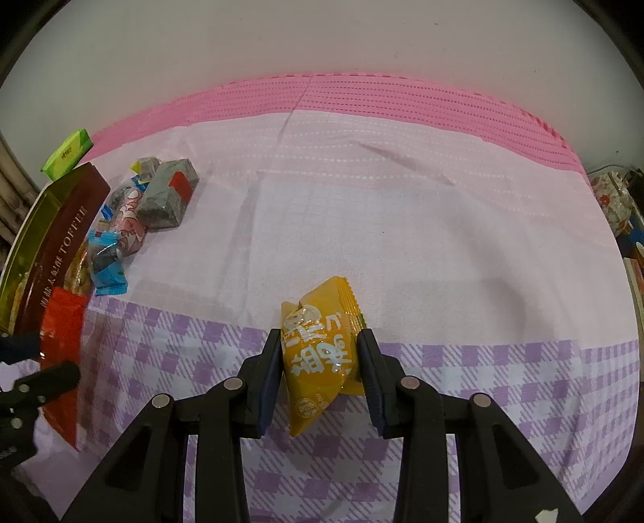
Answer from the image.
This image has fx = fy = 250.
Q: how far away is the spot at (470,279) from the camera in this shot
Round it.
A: 14 centimeters
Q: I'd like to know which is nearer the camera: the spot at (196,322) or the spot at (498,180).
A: The spot at (196,322)
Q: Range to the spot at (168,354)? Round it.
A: 13 centimeters
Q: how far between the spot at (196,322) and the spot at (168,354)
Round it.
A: 3 centimeters
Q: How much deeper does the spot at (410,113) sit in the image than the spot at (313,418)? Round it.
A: 15 centimeters
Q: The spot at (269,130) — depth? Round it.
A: 23 centimeters
